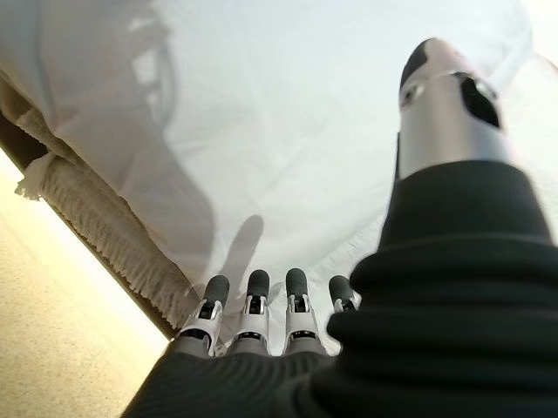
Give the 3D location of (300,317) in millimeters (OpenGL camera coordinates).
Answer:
(9, -45, -118)

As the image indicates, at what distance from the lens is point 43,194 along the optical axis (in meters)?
0.295

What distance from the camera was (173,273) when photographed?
0.814 ft

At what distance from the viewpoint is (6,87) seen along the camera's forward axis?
0.740 feet

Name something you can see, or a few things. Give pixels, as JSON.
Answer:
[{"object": "sheet", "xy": [288, 131]}, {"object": "beige fringed bed skirt", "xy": [105, 226]}]

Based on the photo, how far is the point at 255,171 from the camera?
0.218m

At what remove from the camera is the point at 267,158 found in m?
0.218

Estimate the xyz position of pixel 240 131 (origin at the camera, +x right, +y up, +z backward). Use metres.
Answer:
(-0.031, 0.064, -0.210)

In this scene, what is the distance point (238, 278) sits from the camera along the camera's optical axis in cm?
22.3

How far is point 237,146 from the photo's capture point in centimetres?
21.2

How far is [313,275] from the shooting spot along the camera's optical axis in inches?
8.98
